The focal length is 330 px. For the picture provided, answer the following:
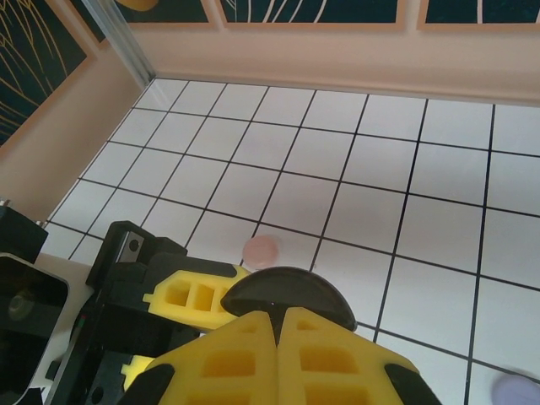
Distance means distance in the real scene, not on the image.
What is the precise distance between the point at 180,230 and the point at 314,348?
49.5cm

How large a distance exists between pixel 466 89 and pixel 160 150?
56.0 centimetres

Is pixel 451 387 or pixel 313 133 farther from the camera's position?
pixel 313 133

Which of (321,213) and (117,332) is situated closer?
(117,332)

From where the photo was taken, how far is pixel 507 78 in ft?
1.713

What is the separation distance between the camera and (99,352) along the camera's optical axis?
13.4cm

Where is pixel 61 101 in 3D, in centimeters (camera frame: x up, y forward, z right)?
(21.1, 66.7, -42.2)

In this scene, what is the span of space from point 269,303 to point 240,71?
695mm

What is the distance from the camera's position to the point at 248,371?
69mm

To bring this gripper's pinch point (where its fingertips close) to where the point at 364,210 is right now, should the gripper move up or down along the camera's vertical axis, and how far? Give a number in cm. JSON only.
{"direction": "up", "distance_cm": 2.8}

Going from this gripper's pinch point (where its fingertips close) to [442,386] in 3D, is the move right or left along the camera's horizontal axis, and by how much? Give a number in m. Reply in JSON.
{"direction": "right", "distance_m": 0.184}

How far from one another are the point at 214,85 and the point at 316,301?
69.2 cm

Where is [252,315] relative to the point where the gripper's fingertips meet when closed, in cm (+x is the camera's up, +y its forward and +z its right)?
(0.6, -0.8, -0.6)

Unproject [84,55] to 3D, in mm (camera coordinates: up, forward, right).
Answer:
(317, 695, -390)

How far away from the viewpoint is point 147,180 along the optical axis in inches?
24.30

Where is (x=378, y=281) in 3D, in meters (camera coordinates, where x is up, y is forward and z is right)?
(-0.097, 0.428, 0.140)

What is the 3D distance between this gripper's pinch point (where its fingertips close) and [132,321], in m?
0.082

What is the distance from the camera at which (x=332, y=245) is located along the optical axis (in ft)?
1.536

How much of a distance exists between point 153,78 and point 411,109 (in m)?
0.618

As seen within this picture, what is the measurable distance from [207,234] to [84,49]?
1.646ft

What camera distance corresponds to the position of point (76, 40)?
26.47 inches

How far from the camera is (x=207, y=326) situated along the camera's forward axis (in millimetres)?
131

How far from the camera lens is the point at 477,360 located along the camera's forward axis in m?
0.360

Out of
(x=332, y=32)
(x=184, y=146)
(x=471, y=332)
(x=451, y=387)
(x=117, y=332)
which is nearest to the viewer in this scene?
(x=117, y=332)

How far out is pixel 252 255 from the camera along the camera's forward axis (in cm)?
47.1

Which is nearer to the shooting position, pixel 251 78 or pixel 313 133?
pixel 313 133

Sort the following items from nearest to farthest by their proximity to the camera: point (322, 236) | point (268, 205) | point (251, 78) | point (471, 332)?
point (471, 332) < point (322, 236) < point (268, 205) < point (251, 78)
